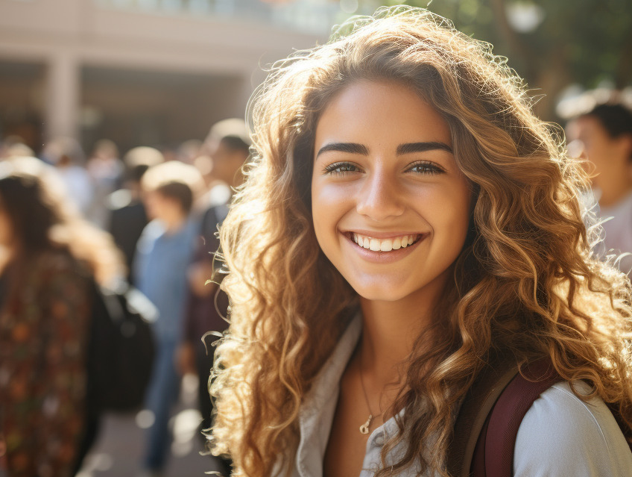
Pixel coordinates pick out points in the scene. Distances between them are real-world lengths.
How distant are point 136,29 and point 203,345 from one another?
630 inches

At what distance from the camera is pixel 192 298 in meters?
4.42

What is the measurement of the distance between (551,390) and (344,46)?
3.26ft

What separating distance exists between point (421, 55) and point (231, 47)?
1903cm

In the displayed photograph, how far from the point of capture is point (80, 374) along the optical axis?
302cm

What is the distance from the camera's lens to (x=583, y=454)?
1.13 meters

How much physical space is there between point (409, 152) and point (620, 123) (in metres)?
2.49

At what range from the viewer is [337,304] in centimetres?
187

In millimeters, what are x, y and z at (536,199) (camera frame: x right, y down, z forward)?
(527, -93, 1462)

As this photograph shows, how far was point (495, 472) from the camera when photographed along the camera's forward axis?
1205 millimetres

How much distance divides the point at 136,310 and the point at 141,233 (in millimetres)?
3374

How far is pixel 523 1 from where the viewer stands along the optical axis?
6.62m

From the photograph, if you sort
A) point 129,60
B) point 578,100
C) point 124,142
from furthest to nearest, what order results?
point 124,142 > point 129,60 > point 578,100

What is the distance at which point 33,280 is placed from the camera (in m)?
3.04

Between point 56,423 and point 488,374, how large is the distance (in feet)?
7.36

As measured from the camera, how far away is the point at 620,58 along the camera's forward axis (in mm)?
7131

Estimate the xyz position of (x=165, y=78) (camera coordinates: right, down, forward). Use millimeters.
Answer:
(-5227, -5571, 22276)

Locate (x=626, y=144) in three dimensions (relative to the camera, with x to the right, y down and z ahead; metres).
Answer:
(1.72, -0.52, 3.33)

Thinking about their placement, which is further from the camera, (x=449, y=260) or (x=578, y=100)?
(x=578, y=100)

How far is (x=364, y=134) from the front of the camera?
1489 mm

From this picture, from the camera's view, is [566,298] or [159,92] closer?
[566,298]

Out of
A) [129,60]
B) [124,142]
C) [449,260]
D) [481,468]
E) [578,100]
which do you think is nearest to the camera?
[481,468]

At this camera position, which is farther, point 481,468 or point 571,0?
point 571,0
